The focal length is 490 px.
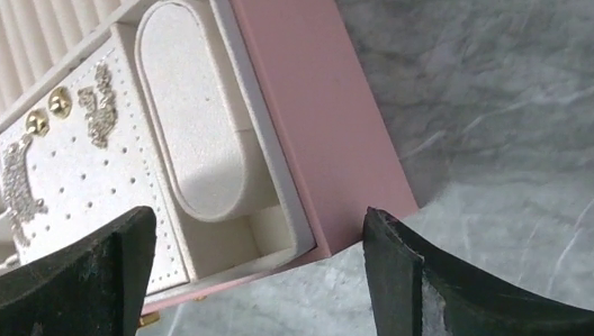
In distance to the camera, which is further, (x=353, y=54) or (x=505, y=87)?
(x=353, y=54)

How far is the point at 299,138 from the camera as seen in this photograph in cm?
14.9

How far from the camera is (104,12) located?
7.58 inches

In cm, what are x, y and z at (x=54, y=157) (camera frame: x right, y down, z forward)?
(-10.6, -0.4, 20.8)

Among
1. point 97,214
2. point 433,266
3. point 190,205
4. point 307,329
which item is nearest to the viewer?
point 433,266

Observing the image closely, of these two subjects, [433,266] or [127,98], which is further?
[127,98]

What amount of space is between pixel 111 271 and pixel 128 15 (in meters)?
0.106

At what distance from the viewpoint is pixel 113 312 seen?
11.5 centimetres

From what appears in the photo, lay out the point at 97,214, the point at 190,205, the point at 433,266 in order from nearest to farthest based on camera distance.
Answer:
the point at 433,266 < the point at 190,205 < the point at 97,214

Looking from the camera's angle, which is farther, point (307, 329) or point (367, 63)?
point (307, 329)

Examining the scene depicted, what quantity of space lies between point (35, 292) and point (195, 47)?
0.098m

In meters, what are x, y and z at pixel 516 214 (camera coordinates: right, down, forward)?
(0.081, 0.017, 0.182)

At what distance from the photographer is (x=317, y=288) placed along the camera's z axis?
23.1cm

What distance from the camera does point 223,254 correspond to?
0.179 meters

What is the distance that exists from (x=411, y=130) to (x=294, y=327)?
0.112 metres

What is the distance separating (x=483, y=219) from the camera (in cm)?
18.9

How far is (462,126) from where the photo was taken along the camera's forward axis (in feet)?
0.621

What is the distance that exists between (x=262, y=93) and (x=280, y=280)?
0.122 metres

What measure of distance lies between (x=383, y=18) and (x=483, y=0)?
39 mm

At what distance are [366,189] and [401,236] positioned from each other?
0.058 m

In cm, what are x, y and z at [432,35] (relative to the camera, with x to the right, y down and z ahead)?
(5.3, -5.2, 19.2)

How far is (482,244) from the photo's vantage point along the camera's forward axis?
7.47 inches

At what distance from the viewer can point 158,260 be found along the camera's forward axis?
17.7cm
